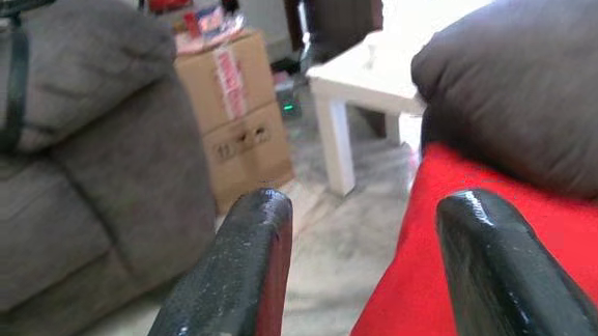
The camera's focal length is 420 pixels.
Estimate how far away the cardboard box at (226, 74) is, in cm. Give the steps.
True size ≈ 16.2 cm
Endpoints: (216, 47), (243, 115)
Apparent size = sqrt((243 - 216)^2 + (115 - 47)^2) = 73 px
Depth = focal length * true size / apparent size = 420 * 16.2 / 73 = 93.2 cm
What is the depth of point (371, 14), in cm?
105.6
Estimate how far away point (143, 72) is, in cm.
62.8
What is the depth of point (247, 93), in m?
0.982
